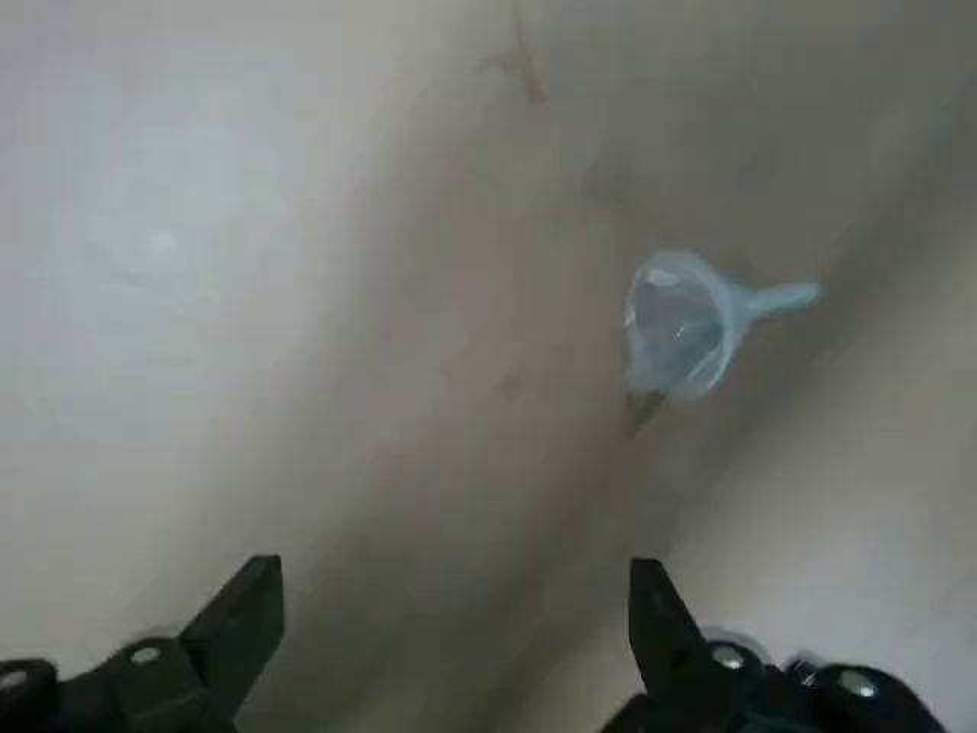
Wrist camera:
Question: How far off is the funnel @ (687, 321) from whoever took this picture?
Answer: It's 412 mm away.

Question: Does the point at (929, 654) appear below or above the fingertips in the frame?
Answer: The point at (929, 654) appears below the fingertips in the frame.

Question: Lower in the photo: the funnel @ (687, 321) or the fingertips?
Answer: The fingertips are lower in the photo.

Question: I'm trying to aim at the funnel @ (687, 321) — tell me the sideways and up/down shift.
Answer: The move is 140 mm right and 55 mm up.

